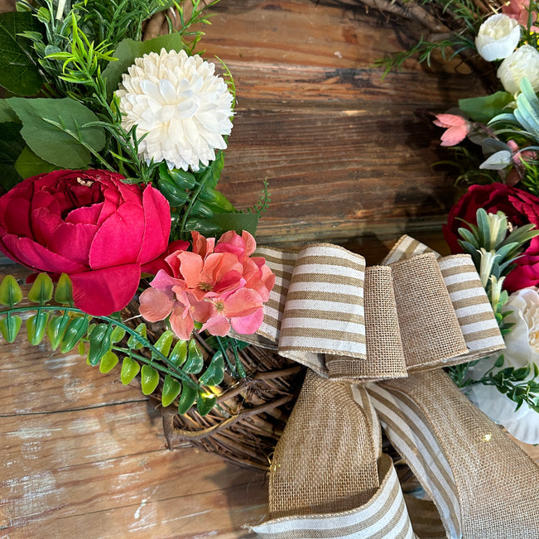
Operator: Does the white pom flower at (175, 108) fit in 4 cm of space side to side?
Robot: nope
